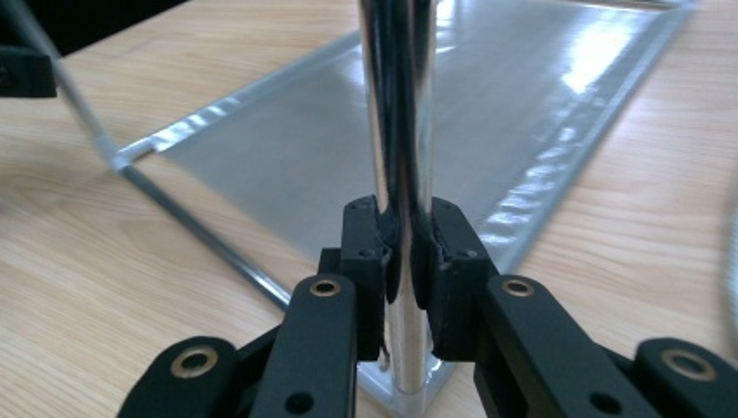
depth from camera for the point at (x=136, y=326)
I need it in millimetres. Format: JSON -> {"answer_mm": 175}
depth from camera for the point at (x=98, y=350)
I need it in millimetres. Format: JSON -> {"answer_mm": 167}
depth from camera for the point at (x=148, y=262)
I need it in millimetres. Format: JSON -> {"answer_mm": 203}
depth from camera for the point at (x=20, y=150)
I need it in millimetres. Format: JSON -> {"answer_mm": 306}
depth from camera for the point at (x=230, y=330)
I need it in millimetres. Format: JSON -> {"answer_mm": 168}
